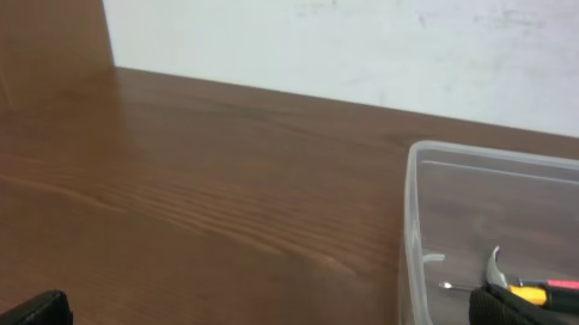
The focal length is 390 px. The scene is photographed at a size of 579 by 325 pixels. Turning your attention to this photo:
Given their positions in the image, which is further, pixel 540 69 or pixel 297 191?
pixel 540 69

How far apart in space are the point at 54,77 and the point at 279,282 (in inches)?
19.83

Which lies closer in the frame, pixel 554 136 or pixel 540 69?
pixel 540 69

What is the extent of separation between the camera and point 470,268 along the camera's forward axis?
1.070 ft

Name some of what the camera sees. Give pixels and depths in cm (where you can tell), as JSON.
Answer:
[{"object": "white wall", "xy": [400, 24], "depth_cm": 52.9}, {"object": "container", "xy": [413, 250]}]

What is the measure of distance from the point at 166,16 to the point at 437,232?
0.53 m

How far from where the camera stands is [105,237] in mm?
334

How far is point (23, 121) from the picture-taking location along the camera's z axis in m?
0.51

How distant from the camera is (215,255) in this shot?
32.3 centimetres

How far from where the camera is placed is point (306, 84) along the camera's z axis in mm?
615

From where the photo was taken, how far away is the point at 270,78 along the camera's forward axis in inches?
24.73

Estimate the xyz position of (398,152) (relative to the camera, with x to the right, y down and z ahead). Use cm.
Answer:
(13.5, -1.3, 48.4)

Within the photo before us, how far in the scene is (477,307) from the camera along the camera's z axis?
77mm

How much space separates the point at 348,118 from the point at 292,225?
0.24 m

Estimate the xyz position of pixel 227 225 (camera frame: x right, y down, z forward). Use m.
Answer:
(-0.057, 0.058, 0.356)

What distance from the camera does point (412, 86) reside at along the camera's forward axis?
1.863ft

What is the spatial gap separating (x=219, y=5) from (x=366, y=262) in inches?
17.71

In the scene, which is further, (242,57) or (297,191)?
(242,57)
